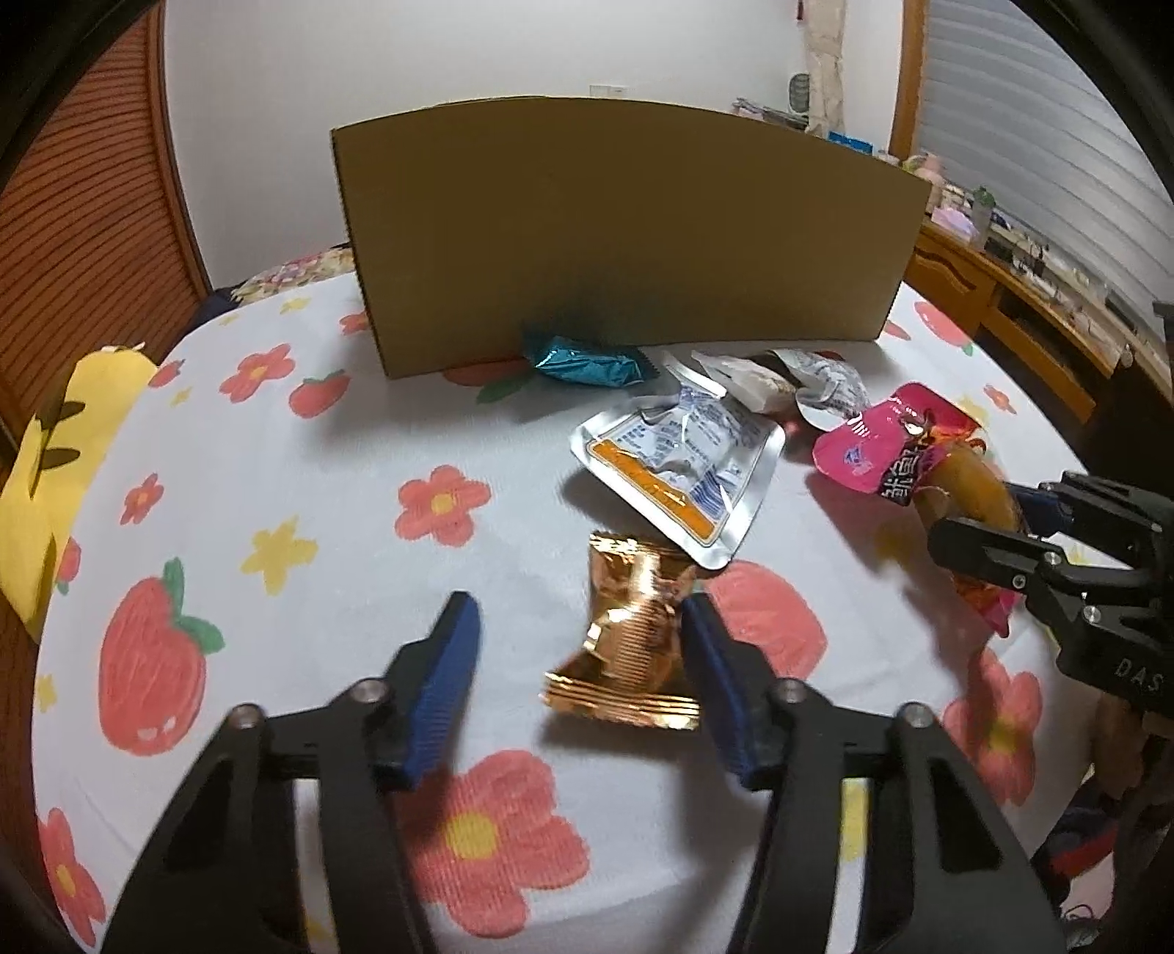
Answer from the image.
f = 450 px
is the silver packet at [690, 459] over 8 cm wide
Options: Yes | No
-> No
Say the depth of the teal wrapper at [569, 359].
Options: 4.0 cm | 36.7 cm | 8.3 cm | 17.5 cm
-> 17.5 cm
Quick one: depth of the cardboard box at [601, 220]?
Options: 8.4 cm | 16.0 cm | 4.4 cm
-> 16.0 cm
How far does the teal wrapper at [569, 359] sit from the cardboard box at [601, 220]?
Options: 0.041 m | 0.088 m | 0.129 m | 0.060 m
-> 0.060 m
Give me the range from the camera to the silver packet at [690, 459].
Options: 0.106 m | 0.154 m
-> 0.154 m
